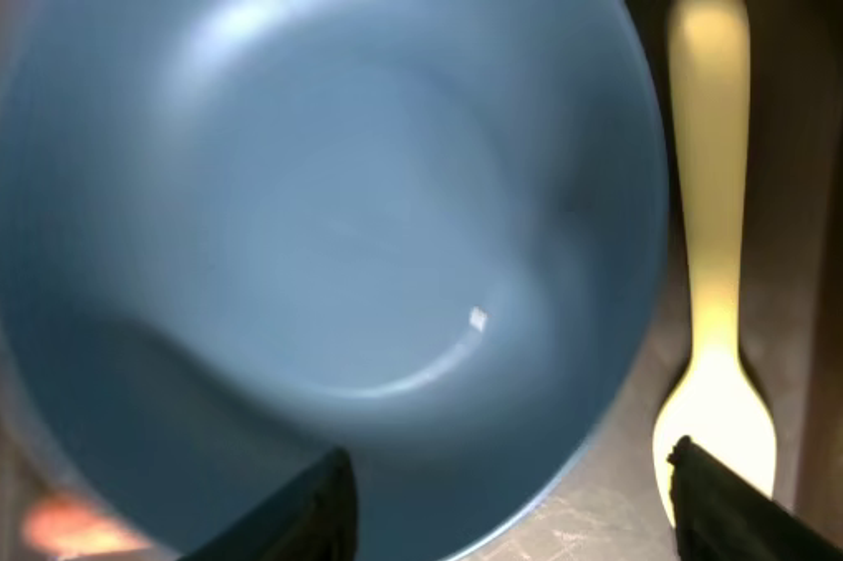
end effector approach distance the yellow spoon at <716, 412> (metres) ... 0.056
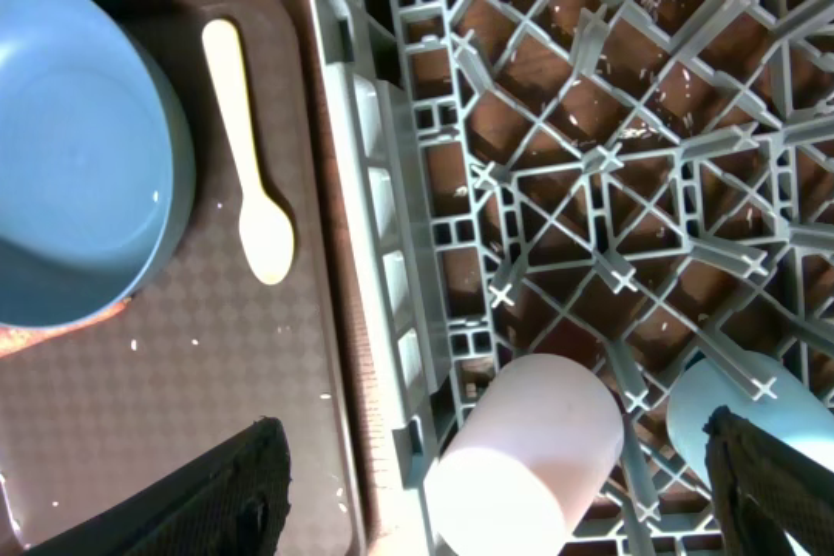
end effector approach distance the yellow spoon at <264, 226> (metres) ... 0.225
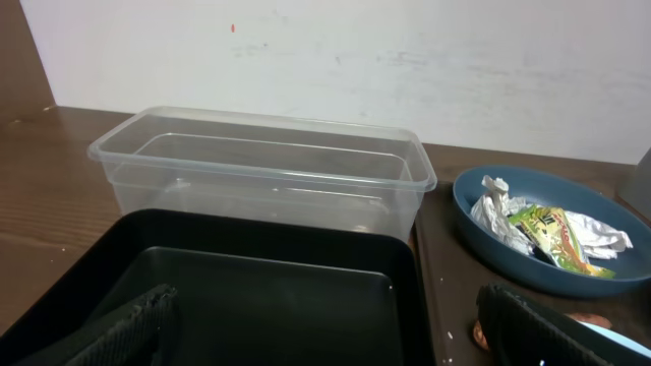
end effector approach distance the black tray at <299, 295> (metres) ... 0.151
